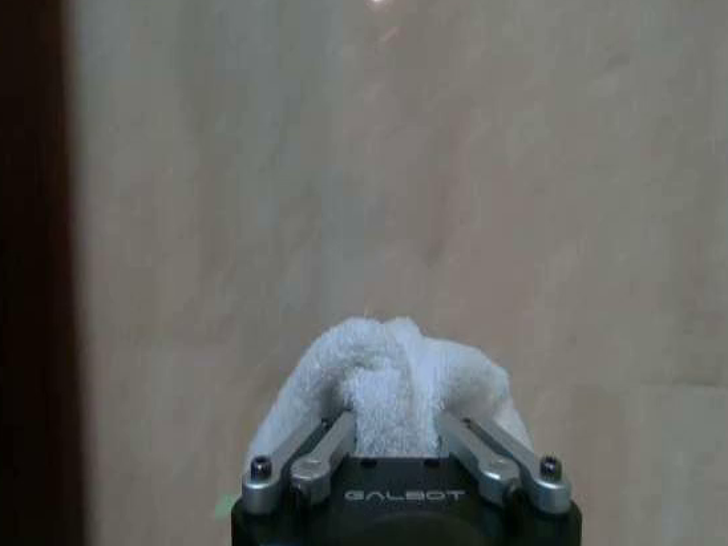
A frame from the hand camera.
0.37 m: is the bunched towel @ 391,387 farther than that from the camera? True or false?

False.

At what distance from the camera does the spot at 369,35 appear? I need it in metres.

0.276

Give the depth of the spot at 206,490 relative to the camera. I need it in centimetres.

31.7

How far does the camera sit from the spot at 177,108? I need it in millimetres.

296

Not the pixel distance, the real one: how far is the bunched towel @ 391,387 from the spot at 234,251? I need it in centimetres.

17.3

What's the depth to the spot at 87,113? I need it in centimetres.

30.5

